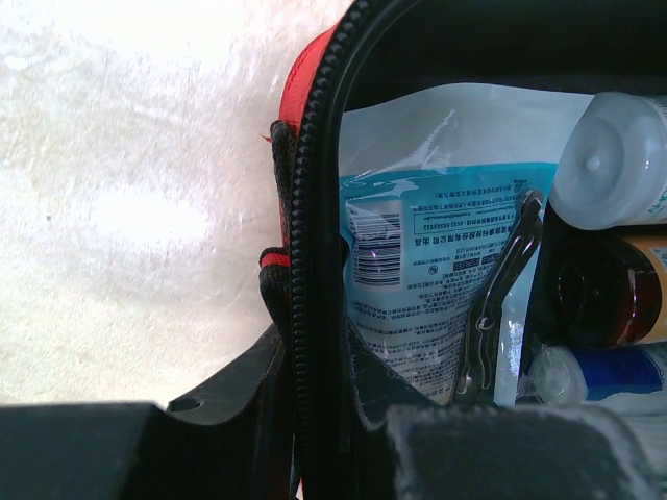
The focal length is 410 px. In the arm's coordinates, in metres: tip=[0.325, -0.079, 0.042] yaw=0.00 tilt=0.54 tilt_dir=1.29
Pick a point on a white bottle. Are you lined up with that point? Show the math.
White bottle: pixel (610, 182)
Spot straight below the gripper: (310, 289)
Error right in the picture ≈ 0.103 m
Error up in the picture ≈ 0.050 m
Picture right, in the arm's axes = (cos(yaw), sin(yaw)) = (cos(0.00), sin(0.00)) = (1.000, 0.000)
Picture up, in the arm's axes = (-sin(yaw), cos(yaw)) = (0.000, 1.000)
Move = error right × picture right + error up × picture up = 0.103 × (1.000, 0.000) + 0.050 × (0.000, 1.000) = (0.103, 0.050) m
New position = tip + move = (0.325, -0.079) + (0.103, 0.050) = (0.428, -0.029) m
Length of the move = √(0.103² + 0.050²) = 0.114 m
Lined up (within 0.02 m)? 0.114 ≥ 0.02, so no
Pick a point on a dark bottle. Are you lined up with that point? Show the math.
Dark bottle: pixel (608, 278)
Spot straight below the gripper: (310, 289)
Error right in the picture ≈ 0.109 m
Error up in the picture ≈ 0.014 m
Picture right, in the arm's axes = (cos(yaw), sin(yaw)) = (cos(0.00), sin(0.00)) = (1.000, 0.000)
Picture up, in the arm's axes = (-sin(yaw), cos(yaw)) = (0.000, 1.000)
Move = error right × picture right + error up × picture up = 0.109 × (1.000, 0.000) + 0.014 × (0.000, 1.000) = (0.109, 0.014) m
New position = tip + move = (0.325, -0.079) + (0.109, 0.014) = (0.434, -0.065) m
Length of the move = √(0.109² + 0.014²) = 0.110 m
Lined up (within 0.02 m)? 0.110 ≥ 0.02, so no
